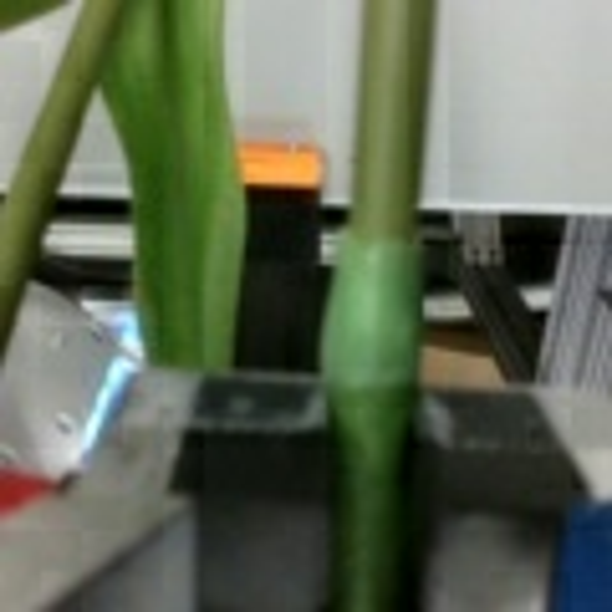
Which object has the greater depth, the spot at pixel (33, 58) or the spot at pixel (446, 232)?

the spot at pixel (446, 232)

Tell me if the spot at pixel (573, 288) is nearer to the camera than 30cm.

no

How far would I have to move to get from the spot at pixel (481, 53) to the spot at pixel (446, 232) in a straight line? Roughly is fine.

93cm

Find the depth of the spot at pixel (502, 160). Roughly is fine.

34cm

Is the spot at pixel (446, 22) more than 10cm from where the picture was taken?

yes

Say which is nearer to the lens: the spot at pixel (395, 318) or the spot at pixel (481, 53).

the spot at pixel (395, 318)

